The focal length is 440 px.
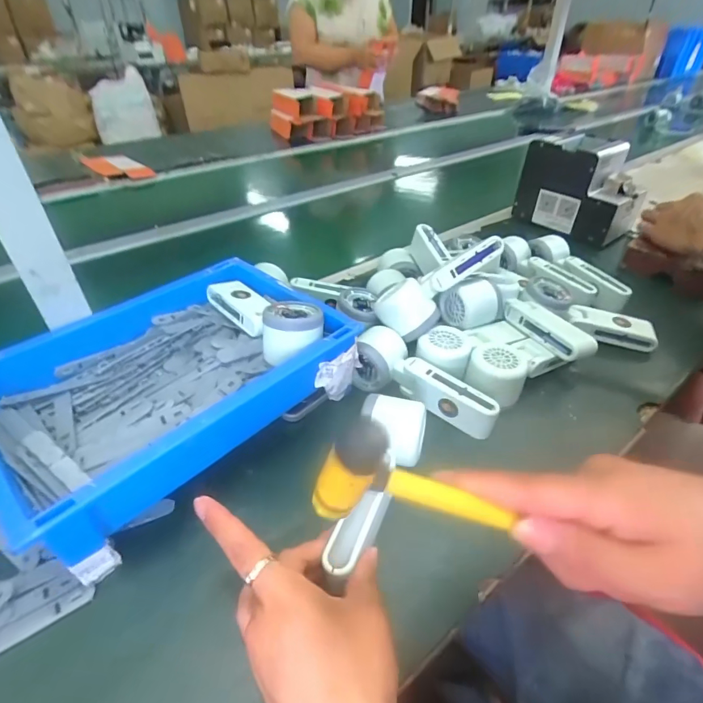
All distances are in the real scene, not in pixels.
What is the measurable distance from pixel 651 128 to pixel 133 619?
6.530 ft

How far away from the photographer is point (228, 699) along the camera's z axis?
0.896 ft

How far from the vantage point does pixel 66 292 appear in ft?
1.337

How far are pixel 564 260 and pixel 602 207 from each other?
0.624ft

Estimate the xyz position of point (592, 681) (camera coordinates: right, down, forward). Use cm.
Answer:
(23.7, 32.4, 42.9)

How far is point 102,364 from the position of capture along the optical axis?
0.420 meters

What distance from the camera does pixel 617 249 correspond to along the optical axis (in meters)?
0.811

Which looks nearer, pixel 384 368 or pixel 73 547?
pixel 73 547

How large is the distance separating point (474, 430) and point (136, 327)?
36.1cm

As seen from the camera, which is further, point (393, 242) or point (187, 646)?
point (393, 242)

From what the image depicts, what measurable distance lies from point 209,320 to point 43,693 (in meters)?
0.321

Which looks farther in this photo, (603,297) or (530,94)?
(530,94)

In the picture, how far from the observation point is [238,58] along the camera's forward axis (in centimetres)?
234.2

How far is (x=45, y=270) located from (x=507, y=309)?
0.479 m

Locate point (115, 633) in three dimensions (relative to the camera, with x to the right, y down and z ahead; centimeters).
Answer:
(-16.1, 19.3, 30.0)

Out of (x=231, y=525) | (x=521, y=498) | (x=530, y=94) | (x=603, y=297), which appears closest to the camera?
(x=521, y=498)

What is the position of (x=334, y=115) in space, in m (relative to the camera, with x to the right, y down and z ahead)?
(-0.052, -0.713, 1.320)

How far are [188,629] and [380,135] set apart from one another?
1.481m

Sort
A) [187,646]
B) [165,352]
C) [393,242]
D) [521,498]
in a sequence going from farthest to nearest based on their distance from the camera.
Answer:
1. [393,242]
2. [165,352]
3. [187,646]
4. [521,498]

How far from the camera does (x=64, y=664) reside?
283mm

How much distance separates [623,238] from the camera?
2.623ft

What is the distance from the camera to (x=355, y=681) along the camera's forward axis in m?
0.223

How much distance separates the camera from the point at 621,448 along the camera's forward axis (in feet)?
1.477
